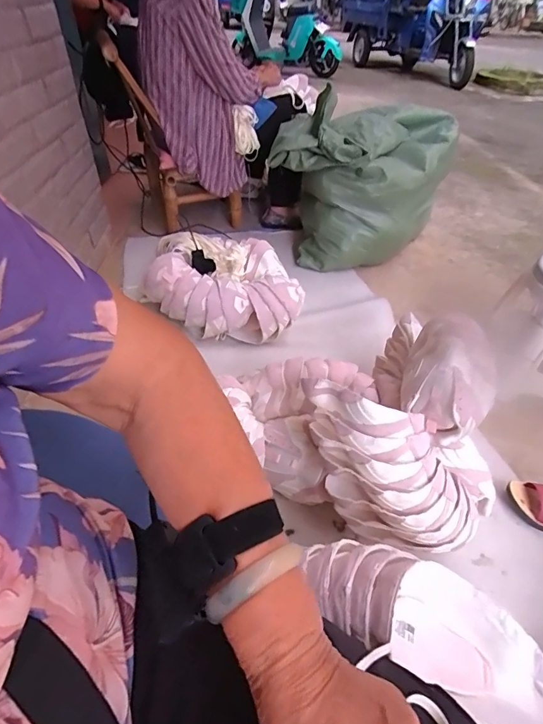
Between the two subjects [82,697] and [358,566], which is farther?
[358,566]

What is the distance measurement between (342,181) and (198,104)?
0.498 meters

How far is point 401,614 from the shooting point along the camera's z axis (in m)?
0.489

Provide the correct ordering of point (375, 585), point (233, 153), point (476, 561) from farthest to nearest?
1. point (233, 153)
2. point (476, 561)
3. point (375, 585)

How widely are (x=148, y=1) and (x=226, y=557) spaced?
55.55 inches

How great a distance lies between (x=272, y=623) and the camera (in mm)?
228

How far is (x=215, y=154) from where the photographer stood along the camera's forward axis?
4.356ft

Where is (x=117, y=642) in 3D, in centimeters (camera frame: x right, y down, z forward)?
(-9.8, 17.8, 26.8)

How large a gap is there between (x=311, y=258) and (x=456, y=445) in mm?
876

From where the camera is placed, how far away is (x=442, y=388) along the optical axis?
688 millimetres

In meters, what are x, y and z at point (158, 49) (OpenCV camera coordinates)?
(-0.314, -0.876, 1.115)

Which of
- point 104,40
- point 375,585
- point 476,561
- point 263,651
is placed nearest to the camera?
point 263,651

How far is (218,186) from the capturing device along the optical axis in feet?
4.606

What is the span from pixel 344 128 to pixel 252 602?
4.563 feet

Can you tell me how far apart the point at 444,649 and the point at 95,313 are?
1.682 feet

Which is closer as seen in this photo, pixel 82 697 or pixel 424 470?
pixel 82 697

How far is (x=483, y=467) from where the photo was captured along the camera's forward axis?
2.439 feet

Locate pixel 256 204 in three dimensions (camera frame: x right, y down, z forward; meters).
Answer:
(-0.064, -0.698, 1.785)

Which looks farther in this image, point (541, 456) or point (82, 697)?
point (541, 456)

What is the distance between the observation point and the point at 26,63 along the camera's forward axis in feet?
2.845

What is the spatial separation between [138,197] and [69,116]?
0.688 m

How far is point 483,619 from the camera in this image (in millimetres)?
473

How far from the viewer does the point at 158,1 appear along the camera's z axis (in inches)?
42.36
